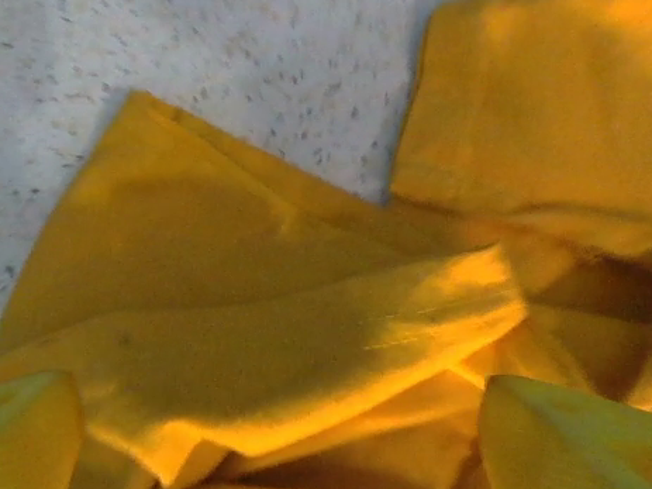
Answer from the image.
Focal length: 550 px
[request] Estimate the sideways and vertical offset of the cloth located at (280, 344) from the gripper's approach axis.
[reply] 0.1cm to the right, then 2.7cm down.
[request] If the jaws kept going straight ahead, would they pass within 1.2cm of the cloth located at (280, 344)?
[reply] No.
